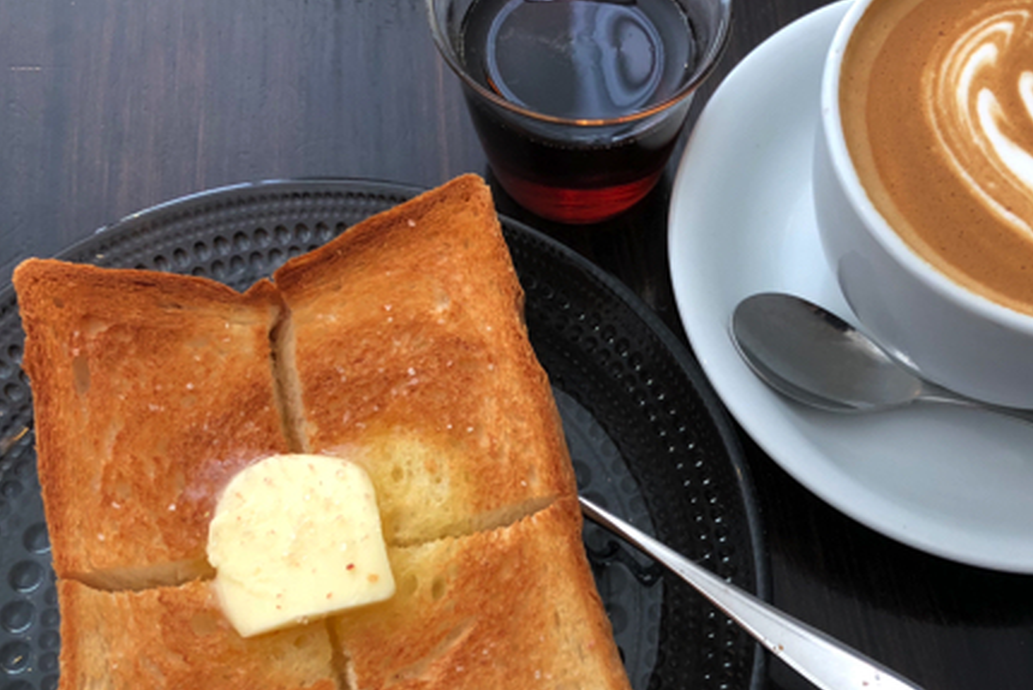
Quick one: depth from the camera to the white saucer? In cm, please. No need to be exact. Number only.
28

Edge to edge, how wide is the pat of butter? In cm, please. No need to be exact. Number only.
3

